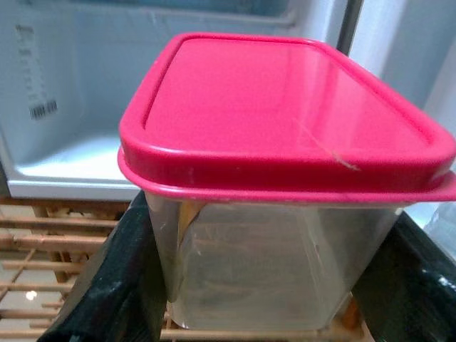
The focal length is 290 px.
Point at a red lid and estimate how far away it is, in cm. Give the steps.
Location: (233, 117)
Edge pixels: (124, 115), (432, 121)
Size in the image = √((432 − 124)² + (121 − 115)²) = 308 px
Actual size ≈ 6.5 cm
Depth = focal length × actual size / size in the image = 290 × 6.5 / 308 = 6.1 cm
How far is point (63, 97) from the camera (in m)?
0.402
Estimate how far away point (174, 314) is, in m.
0.085
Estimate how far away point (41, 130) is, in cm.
36.0
